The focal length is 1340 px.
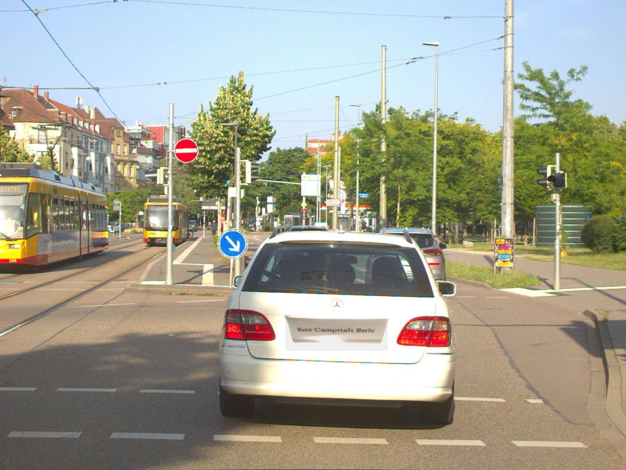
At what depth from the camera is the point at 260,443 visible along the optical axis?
9.30m

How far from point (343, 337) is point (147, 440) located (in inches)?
60.0

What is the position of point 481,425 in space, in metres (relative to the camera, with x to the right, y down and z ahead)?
(1.32, 1.49, 10.57)

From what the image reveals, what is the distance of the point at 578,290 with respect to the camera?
111ft

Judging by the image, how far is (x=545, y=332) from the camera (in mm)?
20913

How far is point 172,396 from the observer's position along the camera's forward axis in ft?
38.1

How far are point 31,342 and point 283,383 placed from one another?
8.14 m

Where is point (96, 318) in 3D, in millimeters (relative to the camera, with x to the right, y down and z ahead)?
(-3423, 1312, 21154)

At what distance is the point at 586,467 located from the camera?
28.9ft

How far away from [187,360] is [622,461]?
266 inches

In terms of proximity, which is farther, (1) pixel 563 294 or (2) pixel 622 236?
(2) pixel 622 236

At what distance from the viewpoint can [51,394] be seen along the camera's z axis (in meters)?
11.6

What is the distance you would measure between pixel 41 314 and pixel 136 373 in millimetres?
8970

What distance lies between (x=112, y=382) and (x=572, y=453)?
16.4ft

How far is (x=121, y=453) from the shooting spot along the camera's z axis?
8752mm

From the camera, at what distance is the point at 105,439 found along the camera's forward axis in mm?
9283

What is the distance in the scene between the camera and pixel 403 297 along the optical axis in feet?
30.2

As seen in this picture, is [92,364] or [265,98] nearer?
[92,364]

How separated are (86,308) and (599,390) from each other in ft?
39.5

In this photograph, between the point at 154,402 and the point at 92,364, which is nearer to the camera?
the point at 154,402

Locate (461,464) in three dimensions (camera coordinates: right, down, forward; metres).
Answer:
(0.97, 1.49, 8.80)

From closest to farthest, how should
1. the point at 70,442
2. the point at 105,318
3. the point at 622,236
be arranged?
1. the point at 70,442
2. the point at 105,318
3. the point at 622,236

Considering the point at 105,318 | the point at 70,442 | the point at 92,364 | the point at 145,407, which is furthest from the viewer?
the point at 105,318
